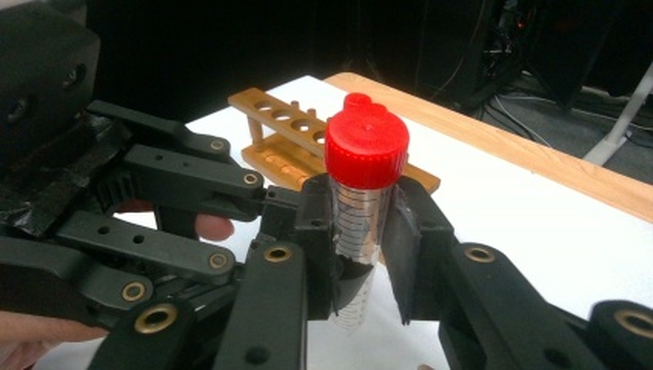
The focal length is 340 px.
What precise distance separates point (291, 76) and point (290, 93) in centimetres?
100.5

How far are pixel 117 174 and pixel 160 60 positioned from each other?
108.2 centimetres

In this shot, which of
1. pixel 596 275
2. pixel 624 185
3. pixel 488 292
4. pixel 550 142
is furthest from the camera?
pixel 550 142

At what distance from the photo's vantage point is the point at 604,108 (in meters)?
1.661

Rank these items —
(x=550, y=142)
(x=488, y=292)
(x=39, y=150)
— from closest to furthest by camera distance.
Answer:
(x=488, y=292) → (x=39, y=150) → (x=550, y=142)

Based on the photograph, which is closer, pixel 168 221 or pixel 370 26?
pixel 168 221

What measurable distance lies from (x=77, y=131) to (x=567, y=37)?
6.131ft

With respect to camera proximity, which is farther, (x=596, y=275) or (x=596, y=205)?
(x=596, y=205)

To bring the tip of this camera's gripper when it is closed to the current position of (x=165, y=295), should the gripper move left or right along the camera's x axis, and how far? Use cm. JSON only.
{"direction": "left", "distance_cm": 5.2}

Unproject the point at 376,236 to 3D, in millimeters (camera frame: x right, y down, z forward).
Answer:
(13, 14, 88)

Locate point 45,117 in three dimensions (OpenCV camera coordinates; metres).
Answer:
(-0.091, -0.022, 0.108)

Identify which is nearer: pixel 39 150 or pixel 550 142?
pixel 39 150

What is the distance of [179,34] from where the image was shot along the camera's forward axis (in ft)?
3.447

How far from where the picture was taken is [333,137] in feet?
0.227

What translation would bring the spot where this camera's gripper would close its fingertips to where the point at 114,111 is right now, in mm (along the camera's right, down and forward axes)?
(-93, -35, 19)

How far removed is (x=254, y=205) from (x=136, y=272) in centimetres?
4.7

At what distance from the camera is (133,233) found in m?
0.096

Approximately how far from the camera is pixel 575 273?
27.6 centimetres

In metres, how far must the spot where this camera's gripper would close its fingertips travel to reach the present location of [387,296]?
0.181

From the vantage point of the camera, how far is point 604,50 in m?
1.666

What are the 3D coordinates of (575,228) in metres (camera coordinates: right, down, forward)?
(0.234, 0.042, 0.312)

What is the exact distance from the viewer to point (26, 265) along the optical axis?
0.083 meters

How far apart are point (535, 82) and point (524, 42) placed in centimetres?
26.7

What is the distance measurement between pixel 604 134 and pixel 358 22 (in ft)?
3.982

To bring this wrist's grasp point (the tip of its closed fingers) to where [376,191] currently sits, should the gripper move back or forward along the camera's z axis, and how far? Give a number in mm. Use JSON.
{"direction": "back", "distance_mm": 40}

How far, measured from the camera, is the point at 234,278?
0.102 m

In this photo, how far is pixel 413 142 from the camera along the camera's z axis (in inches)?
17.01
